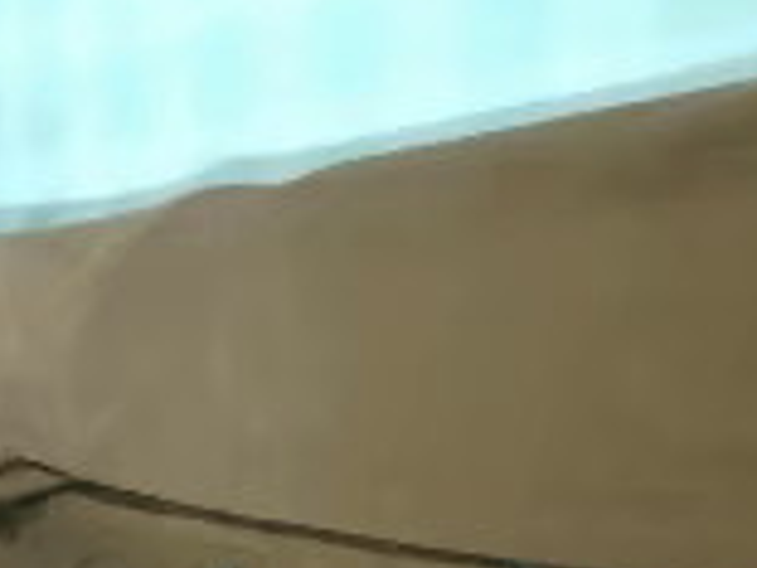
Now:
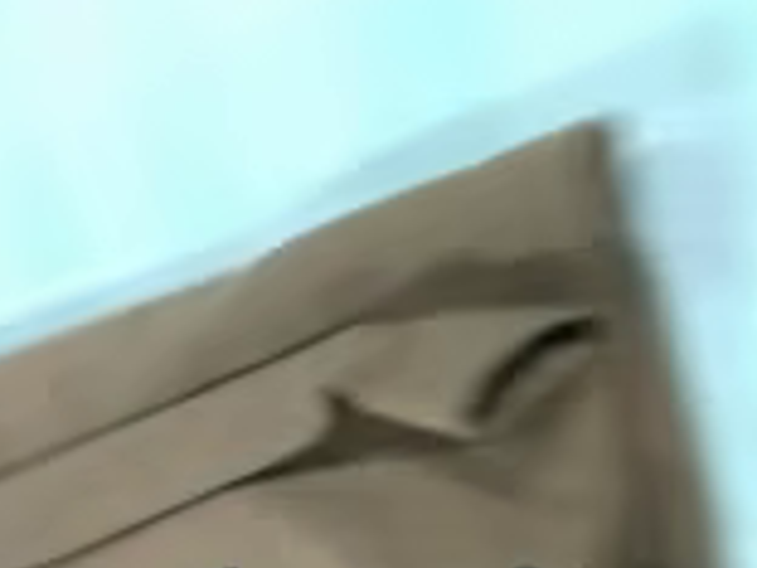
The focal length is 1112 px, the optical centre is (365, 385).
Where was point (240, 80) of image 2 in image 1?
out of view
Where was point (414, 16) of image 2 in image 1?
out of view
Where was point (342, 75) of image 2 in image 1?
out of view
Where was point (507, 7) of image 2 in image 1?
out of view
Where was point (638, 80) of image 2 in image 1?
out of view
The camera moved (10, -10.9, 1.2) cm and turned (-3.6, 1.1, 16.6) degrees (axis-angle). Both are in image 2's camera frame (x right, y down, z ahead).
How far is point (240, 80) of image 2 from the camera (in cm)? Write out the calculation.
Same point in image 1: out of view, so can't triangulate
Depth by eye ≈ 27.1 cm
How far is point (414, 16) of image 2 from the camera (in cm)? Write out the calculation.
Same point in image 1: out of view, so can't triangulate
Depth by eye ≈ 23.2 cm
